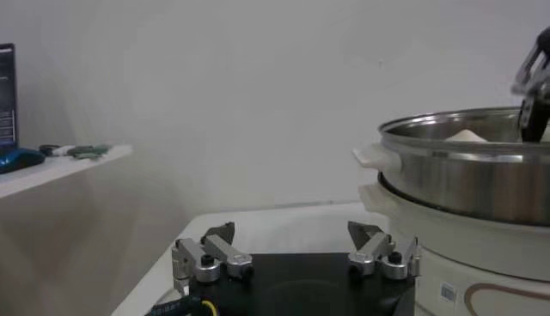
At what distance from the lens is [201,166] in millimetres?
724

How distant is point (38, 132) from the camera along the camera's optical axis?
29.10 inches

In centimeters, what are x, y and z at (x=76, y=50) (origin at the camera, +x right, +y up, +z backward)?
(-49.0, 26.8, -67.9)

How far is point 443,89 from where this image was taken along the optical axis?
2.056 feet

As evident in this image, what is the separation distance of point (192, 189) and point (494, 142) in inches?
25.80

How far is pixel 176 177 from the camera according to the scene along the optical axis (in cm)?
73.7

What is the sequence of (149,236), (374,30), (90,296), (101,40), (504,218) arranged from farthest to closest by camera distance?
(90,296) → (149,236) → (101,40) → (374,30) → (504,218)

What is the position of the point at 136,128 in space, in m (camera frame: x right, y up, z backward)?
(-0.360, 0.082, -0.714)

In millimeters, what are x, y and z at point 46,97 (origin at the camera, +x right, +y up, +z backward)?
(-590, 162, -713)

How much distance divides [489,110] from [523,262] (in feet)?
0.97

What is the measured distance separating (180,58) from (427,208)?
0.61m

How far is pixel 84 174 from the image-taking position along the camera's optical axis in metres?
0.76

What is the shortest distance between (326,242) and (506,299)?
30.3 cm

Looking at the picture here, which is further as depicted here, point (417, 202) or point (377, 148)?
point (377, 148)

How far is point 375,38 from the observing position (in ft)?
2.01

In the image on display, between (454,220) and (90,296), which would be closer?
(454,220)

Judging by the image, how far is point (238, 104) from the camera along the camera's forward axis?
67.7 cm

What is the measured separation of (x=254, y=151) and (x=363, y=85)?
0.977 feet

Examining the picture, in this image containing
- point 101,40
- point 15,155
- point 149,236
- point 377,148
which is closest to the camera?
point 377,148

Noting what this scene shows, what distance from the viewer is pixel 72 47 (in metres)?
0.68

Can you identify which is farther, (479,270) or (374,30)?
(374,30)

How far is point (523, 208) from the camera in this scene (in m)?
0.24

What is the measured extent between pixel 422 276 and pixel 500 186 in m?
0.14
